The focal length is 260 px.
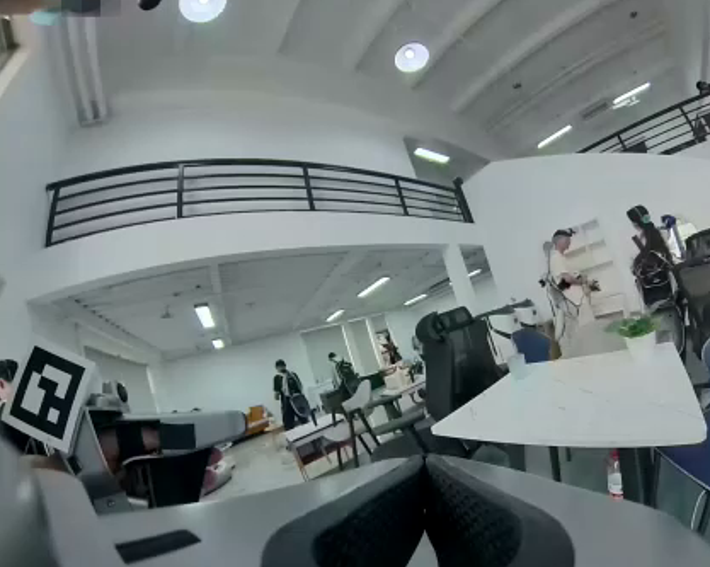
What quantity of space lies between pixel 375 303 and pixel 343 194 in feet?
11.776

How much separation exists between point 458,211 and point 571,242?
2180 millimetres

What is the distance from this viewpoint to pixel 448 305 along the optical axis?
21.854 feet

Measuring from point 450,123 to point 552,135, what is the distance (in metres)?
3.187

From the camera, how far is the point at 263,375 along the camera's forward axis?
20.278 feet

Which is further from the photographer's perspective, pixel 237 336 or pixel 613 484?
pixel 237 336

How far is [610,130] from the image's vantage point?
412.9 centimetres

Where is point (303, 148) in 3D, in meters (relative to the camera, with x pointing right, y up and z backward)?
(-0.759, 1.853, -3.578)

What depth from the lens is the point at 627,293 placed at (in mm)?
2071

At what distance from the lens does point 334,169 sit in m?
3.507

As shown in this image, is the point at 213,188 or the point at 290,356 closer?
the point at 213,188

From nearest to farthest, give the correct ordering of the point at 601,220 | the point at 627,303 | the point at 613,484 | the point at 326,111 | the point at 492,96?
the point at 613,484 → the point at 627,303 → the point at 601,220 → the point at 326,111 → the point at 492,96

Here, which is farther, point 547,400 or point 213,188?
point 213,188

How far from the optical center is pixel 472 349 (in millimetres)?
1782

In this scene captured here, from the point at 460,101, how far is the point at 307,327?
649.1cm

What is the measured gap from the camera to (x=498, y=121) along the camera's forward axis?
5.426 metres

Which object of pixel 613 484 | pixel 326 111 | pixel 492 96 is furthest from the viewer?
pixel 492 96

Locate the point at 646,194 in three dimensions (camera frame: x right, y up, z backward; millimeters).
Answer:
(3388, 1343, -1867)

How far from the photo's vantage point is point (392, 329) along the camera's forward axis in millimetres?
6923

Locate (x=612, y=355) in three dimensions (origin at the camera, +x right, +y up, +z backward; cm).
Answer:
(95.7, -23.8, -63.0)

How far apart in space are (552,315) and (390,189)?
3.110 meters

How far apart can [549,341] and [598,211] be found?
216.1cm

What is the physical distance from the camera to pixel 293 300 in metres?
5.055
